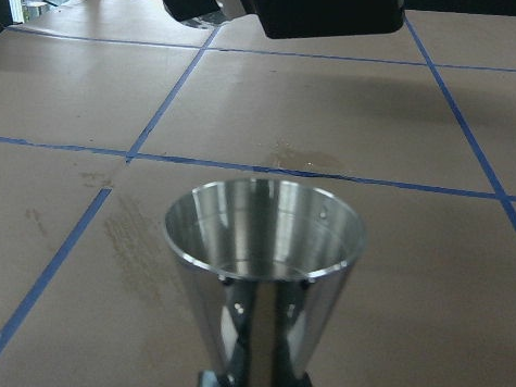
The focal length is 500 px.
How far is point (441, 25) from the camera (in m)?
1.09
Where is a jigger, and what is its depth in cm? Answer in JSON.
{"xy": [254, 286], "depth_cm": 18.3}
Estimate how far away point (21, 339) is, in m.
0.35
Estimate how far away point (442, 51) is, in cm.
93.3
